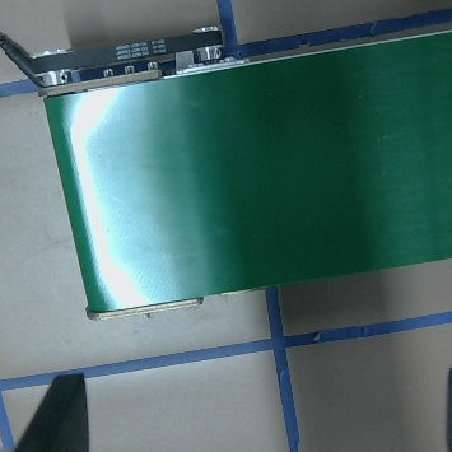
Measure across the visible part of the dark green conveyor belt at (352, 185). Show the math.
Actual span ≈ 14.7 cm
Edges: (331, 51), (366, 270)
Span in the image = √((366 − 331)² + (270 − 51)²) = 222 px
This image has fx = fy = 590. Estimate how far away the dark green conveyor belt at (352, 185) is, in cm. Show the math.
Depth = focal length × actual span ÷ span in the image = 590 × 14.7 ÷ 222 = 39.1 cm
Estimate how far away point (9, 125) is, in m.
0.450
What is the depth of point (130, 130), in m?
0.379
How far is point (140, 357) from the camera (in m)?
0.489
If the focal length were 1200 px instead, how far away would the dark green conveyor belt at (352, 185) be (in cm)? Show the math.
Depth = focal length × actual span ÷ span in the image = 1200 × 14.7 ÷ 222 = 79.5 cm
